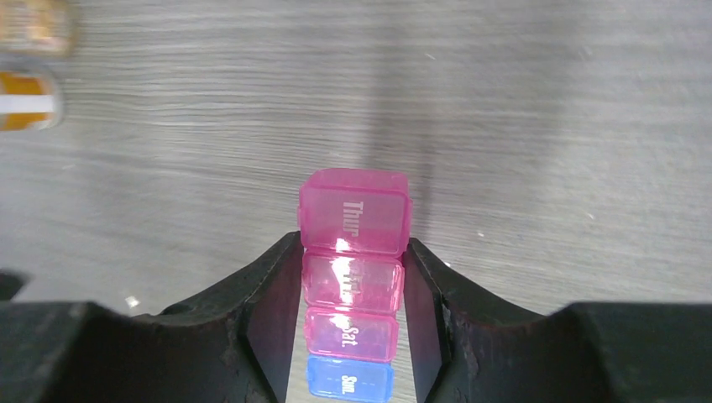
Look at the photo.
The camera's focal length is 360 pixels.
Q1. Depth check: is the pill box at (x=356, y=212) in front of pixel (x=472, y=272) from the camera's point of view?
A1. Yep

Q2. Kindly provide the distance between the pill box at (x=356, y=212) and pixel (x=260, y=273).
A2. 4.0 cm

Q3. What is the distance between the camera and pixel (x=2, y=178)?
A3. 33.3 cm

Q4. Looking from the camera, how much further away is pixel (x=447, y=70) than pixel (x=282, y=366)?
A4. 8.4 cm

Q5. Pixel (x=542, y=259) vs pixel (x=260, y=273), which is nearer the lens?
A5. Pixel (x=260, y=273)

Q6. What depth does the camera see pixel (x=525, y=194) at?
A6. 19.5 cm

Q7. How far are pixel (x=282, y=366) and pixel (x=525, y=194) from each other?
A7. 15.2 cm

